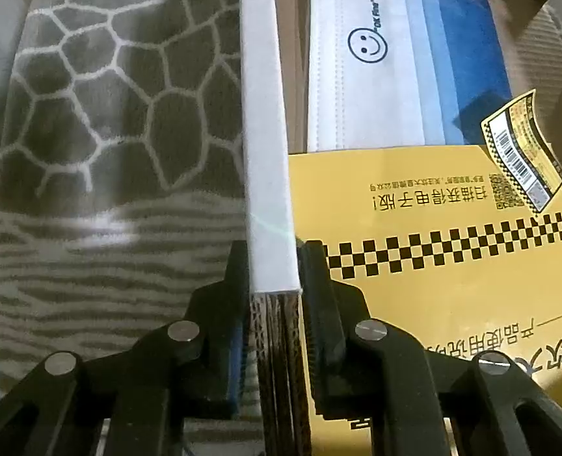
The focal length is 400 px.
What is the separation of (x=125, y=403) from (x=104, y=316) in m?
0.095

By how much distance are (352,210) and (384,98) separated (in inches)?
2.11

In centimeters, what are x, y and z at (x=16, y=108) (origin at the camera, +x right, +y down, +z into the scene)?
(-12.8, -5.2, 15.5)

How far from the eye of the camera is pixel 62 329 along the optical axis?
142mm

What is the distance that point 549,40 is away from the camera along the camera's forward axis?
0.185 meters

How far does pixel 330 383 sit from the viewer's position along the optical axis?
0.072m

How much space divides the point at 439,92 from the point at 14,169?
0.199 meters

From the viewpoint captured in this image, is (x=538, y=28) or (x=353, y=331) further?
(x=538, y=28)

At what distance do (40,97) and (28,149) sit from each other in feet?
0.089

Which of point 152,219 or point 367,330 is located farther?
point 152,219

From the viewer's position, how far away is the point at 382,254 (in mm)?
149

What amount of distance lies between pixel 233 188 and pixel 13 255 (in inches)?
4.00

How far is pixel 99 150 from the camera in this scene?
0.511ft

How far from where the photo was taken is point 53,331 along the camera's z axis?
0.141 metres

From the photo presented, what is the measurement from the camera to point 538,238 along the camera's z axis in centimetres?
15.5

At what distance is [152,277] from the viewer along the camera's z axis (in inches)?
5.87

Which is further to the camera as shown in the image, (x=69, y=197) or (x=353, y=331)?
(x=69, y=197)

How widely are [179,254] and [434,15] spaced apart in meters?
0.172

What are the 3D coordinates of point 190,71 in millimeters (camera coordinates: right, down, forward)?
(-41, -69, 165)

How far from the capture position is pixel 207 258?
5.99 inches

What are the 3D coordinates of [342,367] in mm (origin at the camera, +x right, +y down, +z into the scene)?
(12, 28, 75)
